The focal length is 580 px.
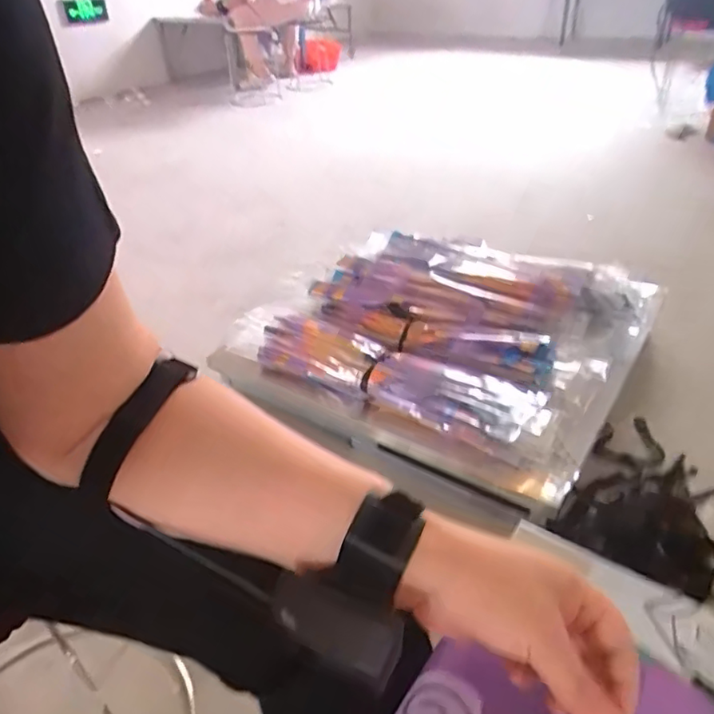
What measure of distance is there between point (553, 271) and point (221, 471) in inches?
41.35

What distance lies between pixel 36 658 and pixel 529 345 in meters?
0.916

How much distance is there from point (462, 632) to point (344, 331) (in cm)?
90.9

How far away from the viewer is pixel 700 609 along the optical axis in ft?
1.242

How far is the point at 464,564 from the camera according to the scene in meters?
0.297

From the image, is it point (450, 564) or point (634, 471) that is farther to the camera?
point (634, 471)

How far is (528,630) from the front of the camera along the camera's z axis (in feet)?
0.937

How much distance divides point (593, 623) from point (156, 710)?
2.251 feet

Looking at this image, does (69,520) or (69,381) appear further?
(69,520)

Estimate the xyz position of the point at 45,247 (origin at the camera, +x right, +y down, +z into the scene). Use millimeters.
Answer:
(-164, -58, 306)

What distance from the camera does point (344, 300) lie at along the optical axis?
125.8 cm

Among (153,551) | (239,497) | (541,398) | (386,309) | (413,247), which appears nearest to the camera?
(239,497)

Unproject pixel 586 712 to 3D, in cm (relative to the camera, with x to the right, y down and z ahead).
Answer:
(11.2, 17.4, 28.4)

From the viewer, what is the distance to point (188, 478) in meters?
0.329

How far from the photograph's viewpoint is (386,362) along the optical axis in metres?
1.101

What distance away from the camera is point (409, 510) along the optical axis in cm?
31.6

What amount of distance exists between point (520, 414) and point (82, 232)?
2.534 feet

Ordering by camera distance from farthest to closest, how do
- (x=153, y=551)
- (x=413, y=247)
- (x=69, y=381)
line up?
(x=413, y=247) → (x=153, y=551) → (x=69, y=381)

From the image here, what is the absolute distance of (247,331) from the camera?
118.8cm

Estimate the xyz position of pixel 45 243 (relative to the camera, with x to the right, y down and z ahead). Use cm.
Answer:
(-16.4, -6.0, 30.4)

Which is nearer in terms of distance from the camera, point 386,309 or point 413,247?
point 386,309

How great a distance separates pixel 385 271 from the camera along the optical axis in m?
1.309

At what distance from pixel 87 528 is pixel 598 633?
0.378 m
